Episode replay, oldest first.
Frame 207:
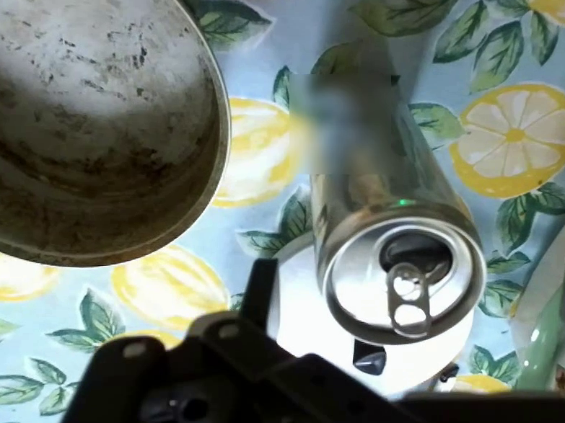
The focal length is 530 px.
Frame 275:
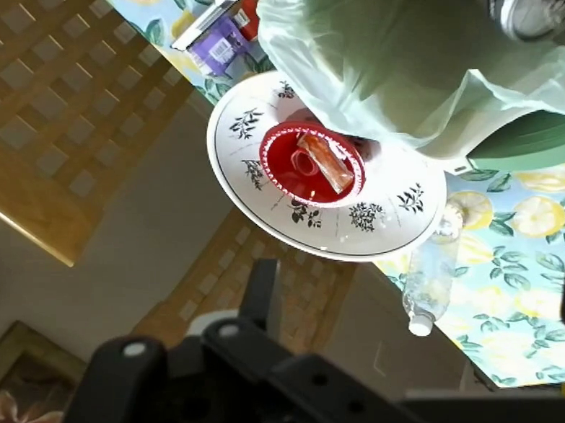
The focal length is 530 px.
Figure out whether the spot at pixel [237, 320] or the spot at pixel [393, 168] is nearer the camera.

the spot at pixel [237, 320]

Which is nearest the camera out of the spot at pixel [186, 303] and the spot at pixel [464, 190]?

the spot at pixel [464, 190]

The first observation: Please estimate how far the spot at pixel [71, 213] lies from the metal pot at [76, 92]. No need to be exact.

0.07 m

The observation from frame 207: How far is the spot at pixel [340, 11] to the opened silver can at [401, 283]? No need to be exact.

0.16 m

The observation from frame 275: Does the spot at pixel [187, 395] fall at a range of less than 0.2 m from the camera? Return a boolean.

true

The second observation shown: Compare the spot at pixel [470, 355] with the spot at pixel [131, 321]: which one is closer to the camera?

the spot at pixel [470, 355]

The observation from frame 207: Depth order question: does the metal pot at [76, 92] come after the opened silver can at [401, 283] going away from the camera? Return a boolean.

true

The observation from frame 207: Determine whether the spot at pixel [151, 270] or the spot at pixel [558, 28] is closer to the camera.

the spot at pixel [558, 28]

